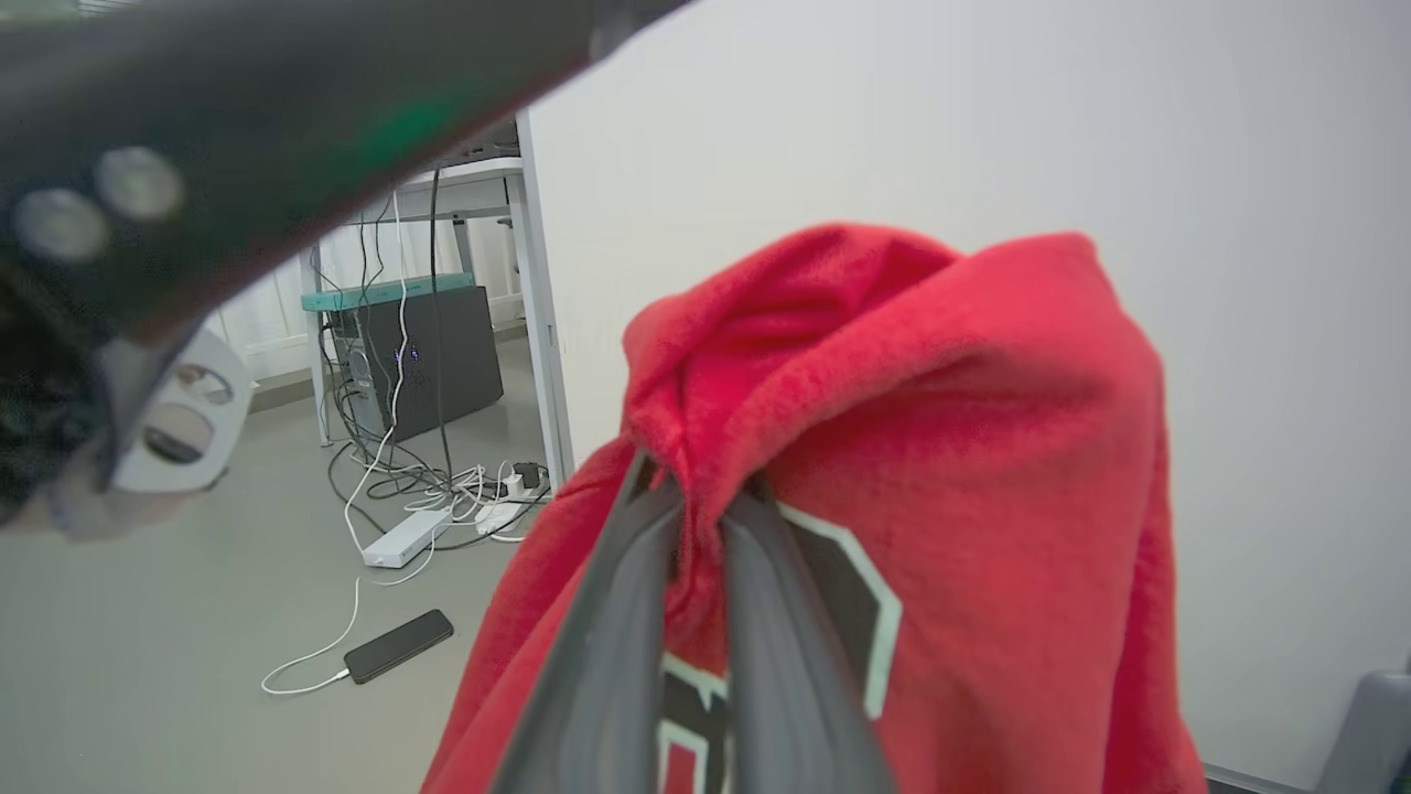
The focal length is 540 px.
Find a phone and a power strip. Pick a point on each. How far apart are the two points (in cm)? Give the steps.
Phone: pixel (375, 657), depth ≈ 90.4 cm
Power strip: pixel (419, 530), depth ≈ 124.4 cm
Offset across the image ≈ 16.4 cm
Depth offset = 124.4 − 90.4 = 34.0 cm
Total distance = √(offset across the image² + depth offset²) = √(16.4² + 34.0²) = 37.7 cm
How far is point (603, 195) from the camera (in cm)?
75.3
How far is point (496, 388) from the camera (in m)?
2.300
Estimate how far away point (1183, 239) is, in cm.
45.4
